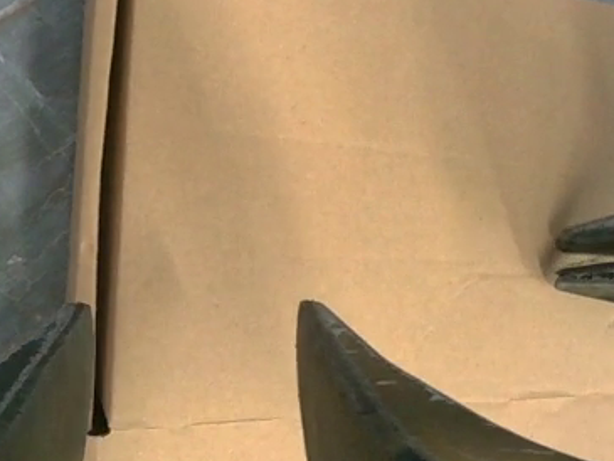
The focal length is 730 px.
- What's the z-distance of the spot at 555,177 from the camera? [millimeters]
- Roughly 246 mm.
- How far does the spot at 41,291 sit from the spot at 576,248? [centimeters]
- Roughly 16.7 cm.
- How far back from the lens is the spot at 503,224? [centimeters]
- Roughly 23.7 cm.
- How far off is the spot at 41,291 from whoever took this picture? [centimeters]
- Roughly 19.9 cm.
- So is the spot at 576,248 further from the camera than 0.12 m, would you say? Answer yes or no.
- Yes.
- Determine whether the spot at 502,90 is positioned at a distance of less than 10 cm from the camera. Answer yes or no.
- No.
